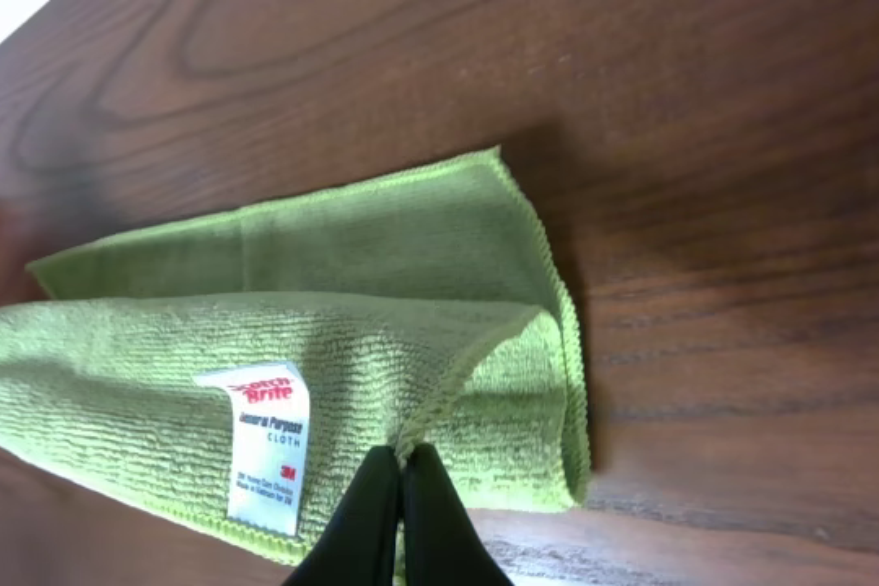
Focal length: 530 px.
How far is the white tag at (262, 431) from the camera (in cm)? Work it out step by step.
Real size ~ 5.3 cm
Edges: (247, 365), (287, 536)
Size in the image = sqrt((287 - 247)**2 + (536 - 365)**2) = 176 px
Depth = focal length * real size / size in the image = 530 * 5.3 / 176 = 16.0 cm
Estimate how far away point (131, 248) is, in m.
0.287
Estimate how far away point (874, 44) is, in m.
0.133
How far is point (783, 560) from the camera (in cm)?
13.6
